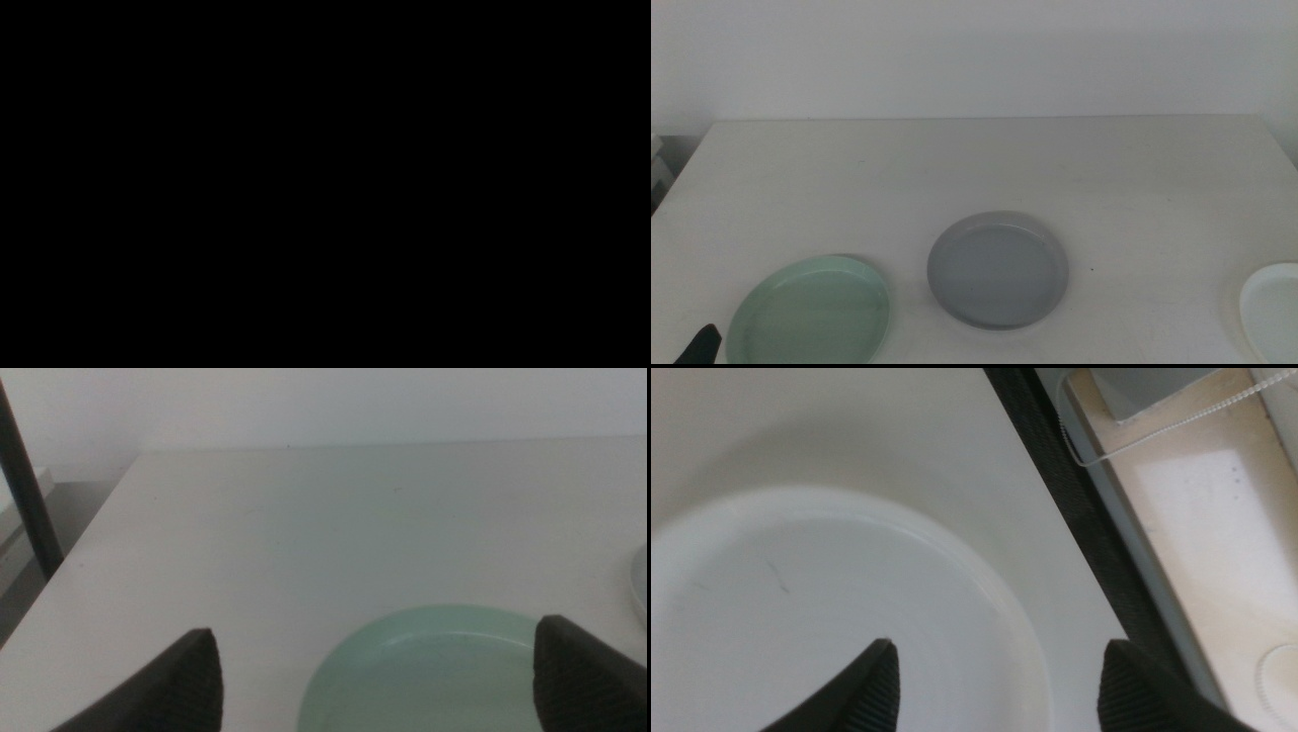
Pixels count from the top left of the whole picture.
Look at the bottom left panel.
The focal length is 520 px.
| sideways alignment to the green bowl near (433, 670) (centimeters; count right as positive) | 3.8 |
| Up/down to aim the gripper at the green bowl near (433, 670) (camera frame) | down |
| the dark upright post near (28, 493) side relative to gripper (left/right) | left |
